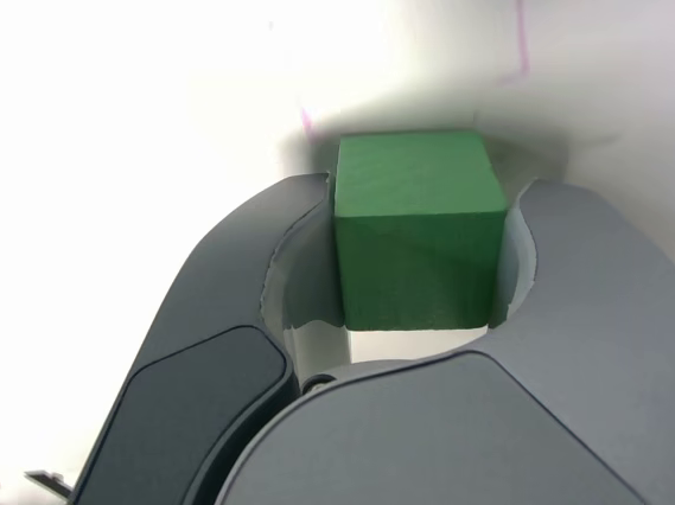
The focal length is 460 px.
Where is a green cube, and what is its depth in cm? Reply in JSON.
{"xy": [420, 203], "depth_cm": 10.3}
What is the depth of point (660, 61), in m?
0.118
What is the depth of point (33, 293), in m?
0.202
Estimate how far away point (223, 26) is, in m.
0.124
